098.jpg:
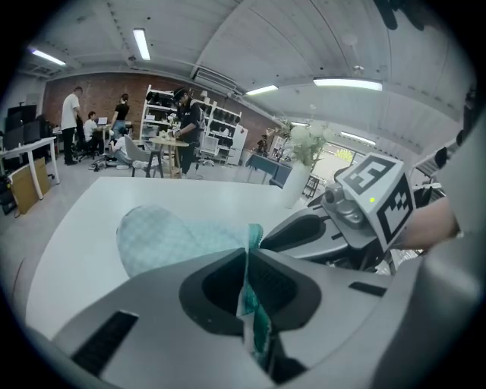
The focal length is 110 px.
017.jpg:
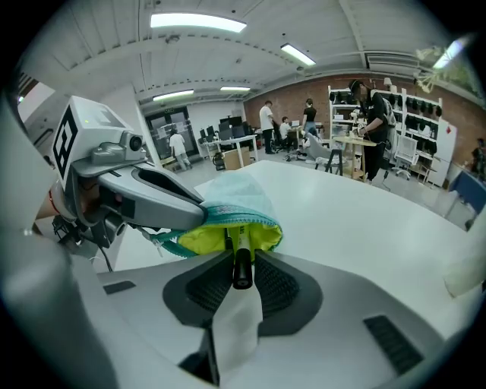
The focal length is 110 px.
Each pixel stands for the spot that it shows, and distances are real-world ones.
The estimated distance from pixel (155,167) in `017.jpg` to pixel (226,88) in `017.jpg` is 4.60 m.
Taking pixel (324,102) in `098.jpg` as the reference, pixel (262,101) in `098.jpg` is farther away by 1.42 m.
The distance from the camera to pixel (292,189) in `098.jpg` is 0.40 m.
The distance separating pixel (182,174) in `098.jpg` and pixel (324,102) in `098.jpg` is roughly 4.05 m.
